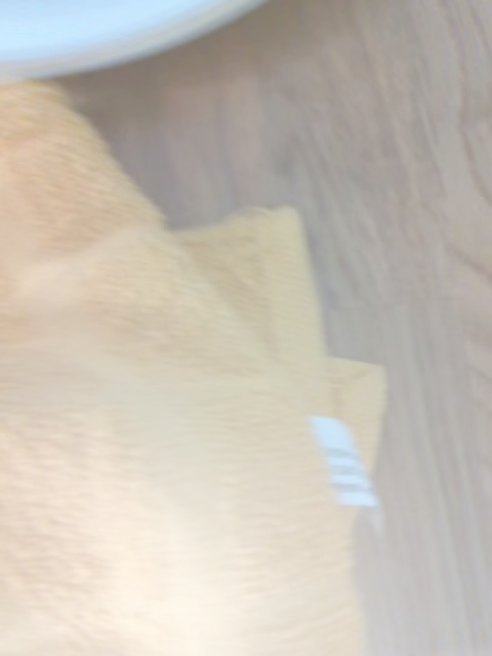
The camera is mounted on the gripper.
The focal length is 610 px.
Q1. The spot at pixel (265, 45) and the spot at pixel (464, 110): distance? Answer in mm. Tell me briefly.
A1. Just about 63 millimeters.

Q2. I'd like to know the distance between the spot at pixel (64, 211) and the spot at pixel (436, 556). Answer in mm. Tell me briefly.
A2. Looks like 145 millimeters.

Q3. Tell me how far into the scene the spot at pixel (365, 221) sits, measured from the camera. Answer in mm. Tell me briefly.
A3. 187 millimeters or so.

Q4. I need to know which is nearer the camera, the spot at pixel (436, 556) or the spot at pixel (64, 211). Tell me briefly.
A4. Looks like the spot at pixel (64, 211).

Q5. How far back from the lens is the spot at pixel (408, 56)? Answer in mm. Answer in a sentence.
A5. It's 188 millimeters away.

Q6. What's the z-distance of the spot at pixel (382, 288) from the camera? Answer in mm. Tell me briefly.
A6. Approximately 187 millimeters.

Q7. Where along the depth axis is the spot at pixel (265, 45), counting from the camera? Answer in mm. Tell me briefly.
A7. Approximately 189 millimeters.

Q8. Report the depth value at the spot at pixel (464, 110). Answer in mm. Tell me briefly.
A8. Roughly 187 millimeters from the viewpoint.

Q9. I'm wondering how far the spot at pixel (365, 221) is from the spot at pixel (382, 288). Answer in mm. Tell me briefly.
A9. Straight line: 21 millimeters.

